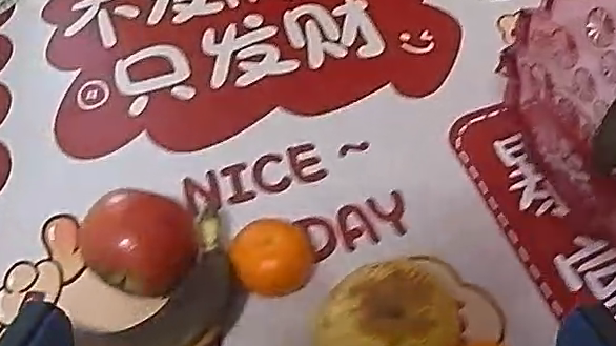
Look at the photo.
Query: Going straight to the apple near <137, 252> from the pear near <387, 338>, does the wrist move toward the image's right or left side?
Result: left
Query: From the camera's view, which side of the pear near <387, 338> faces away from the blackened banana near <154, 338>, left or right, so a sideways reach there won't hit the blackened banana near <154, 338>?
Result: right
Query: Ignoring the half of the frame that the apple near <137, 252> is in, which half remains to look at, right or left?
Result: right
